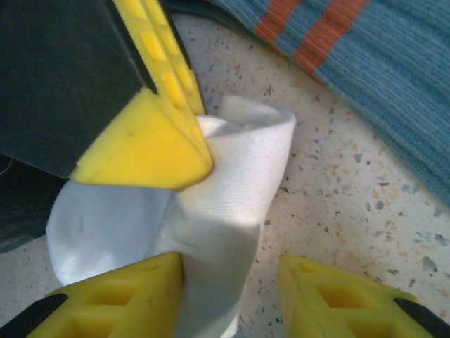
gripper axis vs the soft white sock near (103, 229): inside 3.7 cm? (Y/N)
N

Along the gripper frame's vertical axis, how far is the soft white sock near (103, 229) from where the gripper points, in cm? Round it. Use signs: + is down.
3

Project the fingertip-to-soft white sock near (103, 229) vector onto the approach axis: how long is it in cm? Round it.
5

